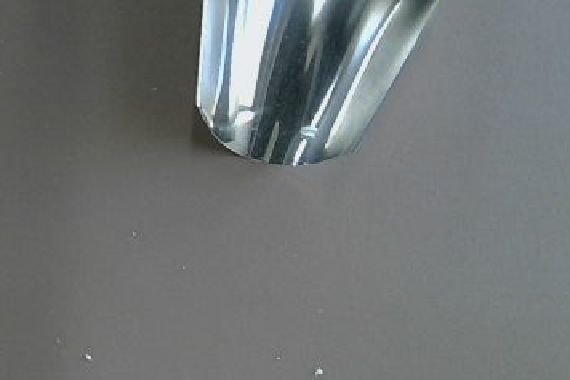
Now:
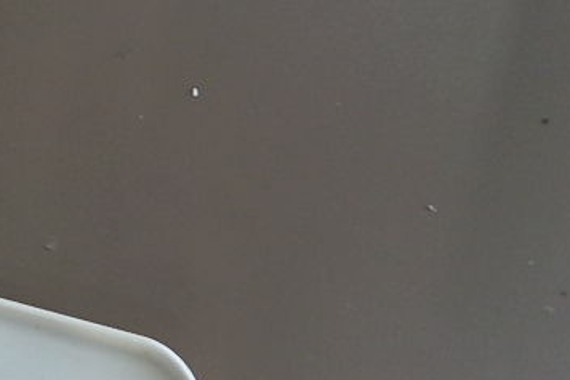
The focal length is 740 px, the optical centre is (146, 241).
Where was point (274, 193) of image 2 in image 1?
out of view
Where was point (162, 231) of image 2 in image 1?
out of view
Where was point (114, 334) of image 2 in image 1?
out of view
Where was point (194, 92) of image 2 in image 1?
out of view
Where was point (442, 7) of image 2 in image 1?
out of view
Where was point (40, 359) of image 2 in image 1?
out of view
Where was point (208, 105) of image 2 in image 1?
out of view
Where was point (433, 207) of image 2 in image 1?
out of view
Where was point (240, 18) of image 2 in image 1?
out of view
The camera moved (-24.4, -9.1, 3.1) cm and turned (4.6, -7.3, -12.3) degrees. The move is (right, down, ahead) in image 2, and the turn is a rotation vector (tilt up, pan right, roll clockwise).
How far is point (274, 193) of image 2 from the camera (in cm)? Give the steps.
In image 1: out of view, so can't triangulate
Estimated depth ≈ 32.7 cm
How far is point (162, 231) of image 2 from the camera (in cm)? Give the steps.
In image 1: out of view, so can't triangulate
Estimated depth ≈ 33.3 cm
